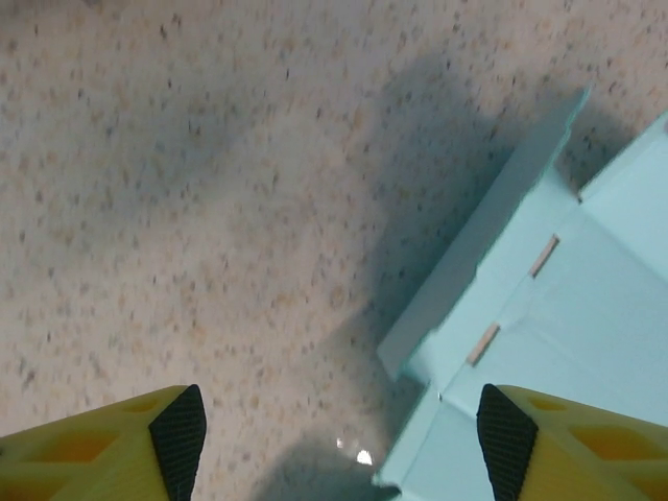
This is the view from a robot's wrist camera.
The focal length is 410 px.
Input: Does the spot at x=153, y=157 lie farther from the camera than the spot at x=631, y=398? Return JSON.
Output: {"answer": false}
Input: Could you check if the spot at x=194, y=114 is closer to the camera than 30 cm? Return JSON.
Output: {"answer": true}
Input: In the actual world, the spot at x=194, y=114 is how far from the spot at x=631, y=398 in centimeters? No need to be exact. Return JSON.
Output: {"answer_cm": 22}
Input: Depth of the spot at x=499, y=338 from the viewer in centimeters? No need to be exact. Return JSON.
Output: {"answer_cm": 17}
